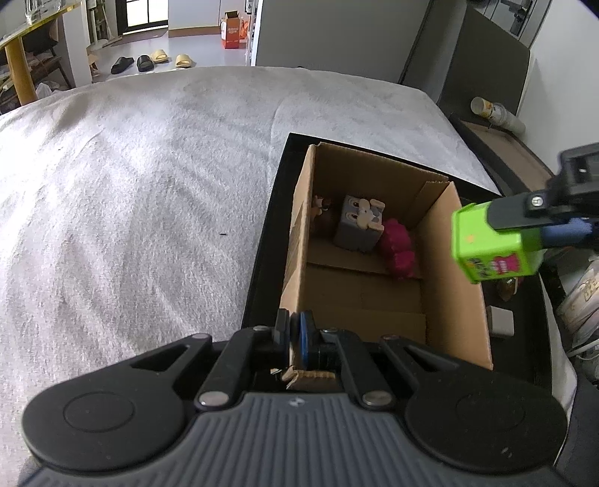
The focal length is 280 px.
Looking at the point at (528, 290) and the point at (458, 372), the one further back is the point at (528, 290).
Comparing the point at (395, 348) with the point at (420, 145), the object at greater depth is the point at (420, 145).
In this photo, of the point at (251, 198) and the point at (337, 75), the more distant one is the point at (337, 75).
